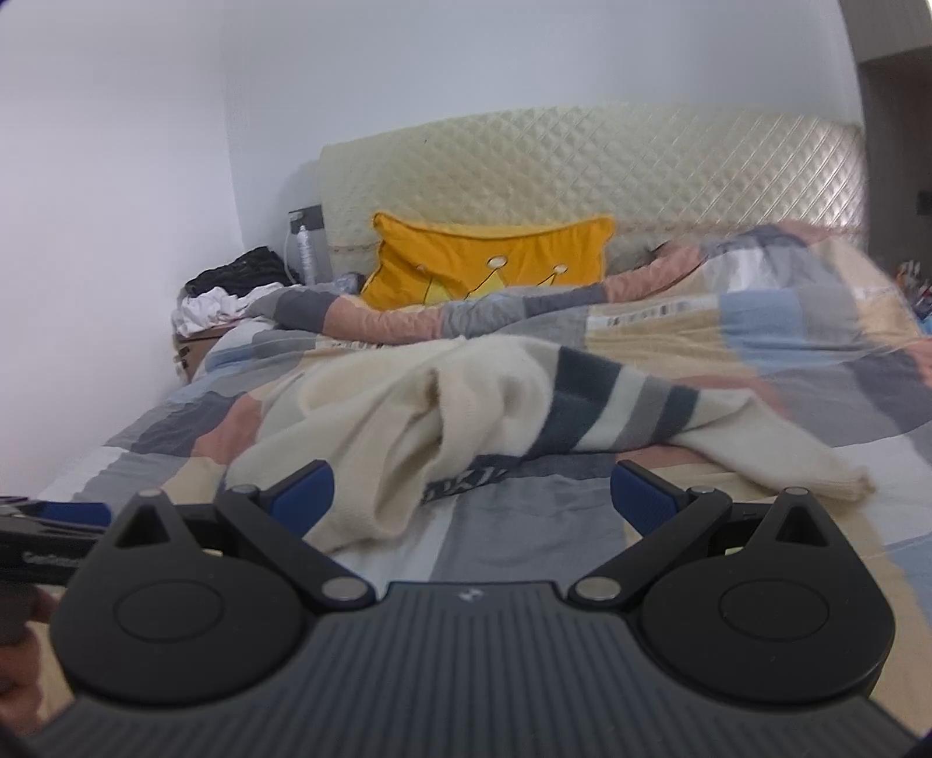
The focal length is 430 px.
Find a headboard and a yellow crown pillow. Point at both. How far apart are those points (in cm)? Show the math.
Headboard: at (668, 169), depth ≈ 99.7 cm
Yellow crown pillow: at (429, 264), depth ≈ 104.1 cm
Difference across the image ≈ 69.0 cm
Depth difference = 104.1 - 99.7 = 4.4 cm
Straight-line distance = √(difference across the image² + depth difference²) = √(69.0² + 4.4²) = 69.1 cm
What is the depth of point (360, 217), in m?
1.245
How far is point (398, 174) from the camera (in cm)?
118.0
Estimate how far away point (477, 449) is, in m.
0.398
